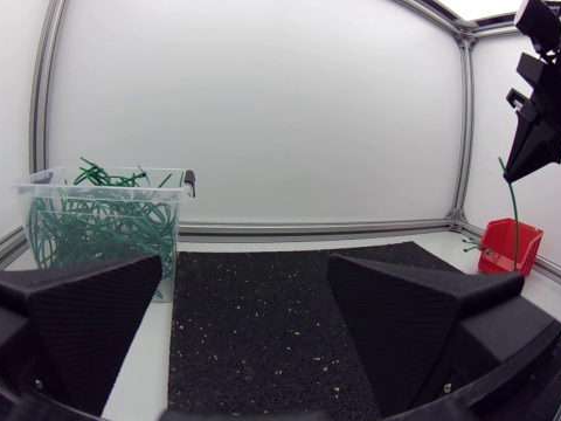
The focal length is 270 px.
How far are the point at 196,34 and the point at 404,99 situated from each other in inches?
24.29

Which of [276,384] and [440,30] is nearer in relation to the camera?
[276,384]

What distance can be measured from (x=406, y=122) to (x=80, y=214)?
839mm

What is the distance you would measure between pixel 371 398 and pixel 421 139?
78.0 cm

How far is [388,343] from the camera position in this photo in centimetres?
7.4

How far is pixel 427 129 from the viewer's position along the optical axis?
2.494 ft

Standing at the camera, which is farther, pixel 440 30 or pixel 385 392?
pixel 440 30

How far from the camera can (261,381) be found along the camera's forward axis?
23.1 cm

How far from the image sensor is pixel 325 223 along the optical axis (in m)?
0.707

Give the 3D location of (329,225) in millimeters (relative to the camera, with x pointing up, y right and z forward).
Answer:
(-40, 130, 701)

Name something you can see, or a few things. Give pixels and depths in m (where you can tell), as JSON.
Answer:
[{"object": "red box", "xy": [507, 247]}, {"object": "bin", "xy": [103, 228], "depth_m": 0.285}]

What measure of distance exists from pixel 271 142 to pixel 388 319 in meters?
0.579

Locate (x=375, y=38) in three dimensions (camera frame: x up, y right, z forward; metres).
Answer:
(0.485, 0.296, 0.616)

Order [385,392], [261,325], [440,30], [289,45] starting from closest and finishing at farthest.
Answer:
[385,392] → [261,325] → [289,45] → [440,30]

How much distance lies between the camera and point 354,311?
95 mm

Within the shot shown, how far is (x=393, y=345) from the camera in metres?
0.072

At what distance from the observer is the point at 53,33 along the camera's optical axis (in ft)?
1.085

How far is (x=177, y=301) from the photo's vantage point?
340 millimetres
